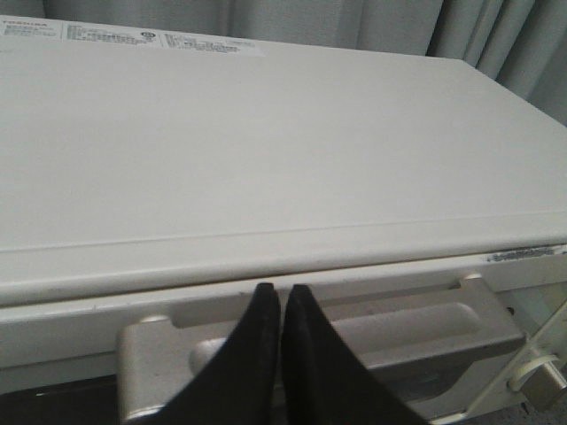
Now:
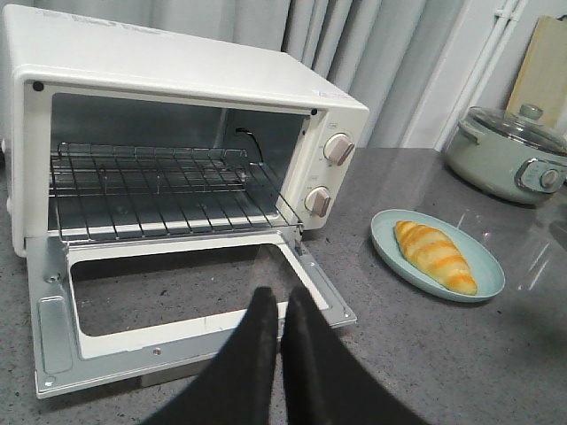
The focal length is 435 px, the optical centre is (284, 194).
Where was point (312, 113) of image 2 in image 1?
out of view
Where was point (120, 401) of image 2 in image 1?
out of view
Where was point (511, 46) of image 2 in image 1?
out of view
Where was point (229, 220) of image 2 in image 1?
hidden
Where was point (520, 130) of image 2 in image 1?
out of view
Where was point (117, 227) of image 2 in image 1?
out of view
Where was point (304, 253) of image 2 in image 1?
out of view
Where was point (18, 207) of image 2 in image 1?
out of view
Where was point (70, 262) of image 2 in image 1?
out of view
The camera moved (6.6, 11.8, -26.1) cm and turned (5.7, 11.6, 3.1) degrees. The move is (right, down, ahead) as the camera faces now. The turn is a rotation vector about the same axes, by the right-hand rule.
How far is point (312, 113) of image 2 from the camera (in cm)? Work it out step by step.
Same point in image 1: out of view, so can't triangulate
Estimated depth ~ 47.9 cm
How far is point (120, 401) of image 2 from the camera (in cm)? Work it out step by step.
Same point in image 1: out of view, so can't triangulate
Estimated depth ~ 33.9 cm
